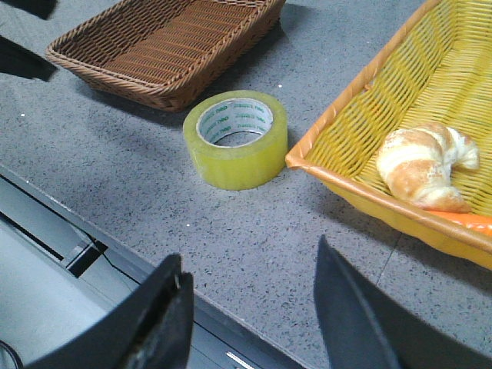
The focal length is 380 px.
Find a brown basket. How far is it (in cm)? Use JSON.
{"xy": [152, 53], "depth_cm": 59.0}
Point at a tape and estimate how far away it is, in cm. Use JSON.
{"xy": [241, 167], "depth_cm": 37.3}
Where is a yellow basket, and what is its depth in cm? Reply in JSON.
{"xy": [431, 74], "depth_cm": 46.8}
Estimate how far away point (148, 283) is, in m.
0.092
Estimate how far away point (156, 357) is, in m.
0.072
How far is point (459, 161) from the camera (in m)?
0.346
